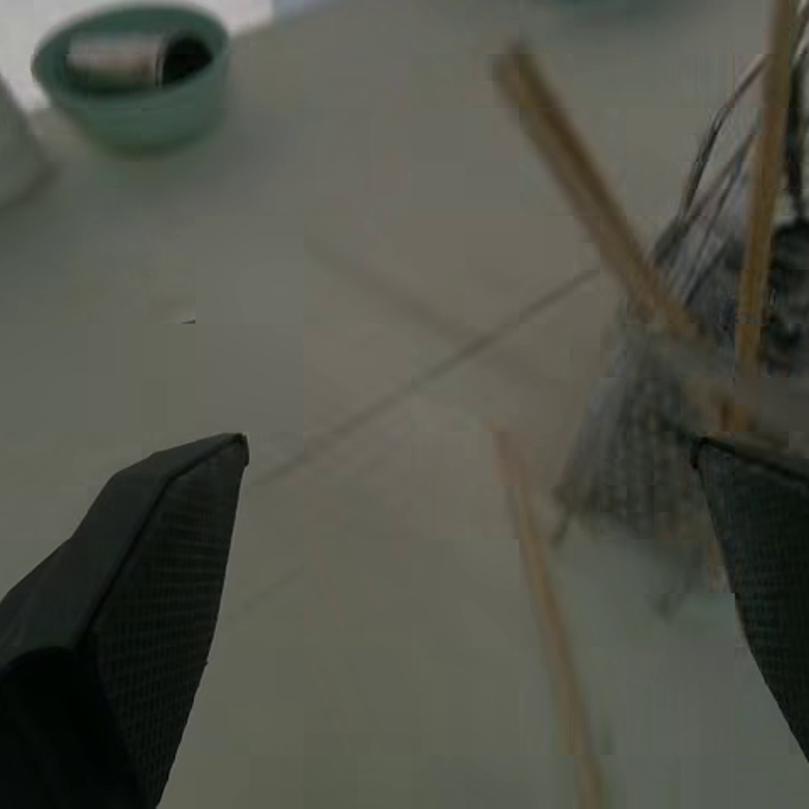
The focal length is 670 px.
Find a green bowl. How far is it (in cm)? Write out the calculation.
Location: (184, 113)
Opposite edges: (36, 77), (226, 77)
Apparent span = 226 - 36 = 190 px
Real span ≈ 11.8 cm
Depth = focal length × real span / apparent span = 670 × 11.8 / 190 = 41.6 cm
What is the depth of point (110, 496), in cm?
7.4
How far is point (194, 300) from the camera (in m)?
0.366
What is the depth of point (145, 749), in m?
0.067
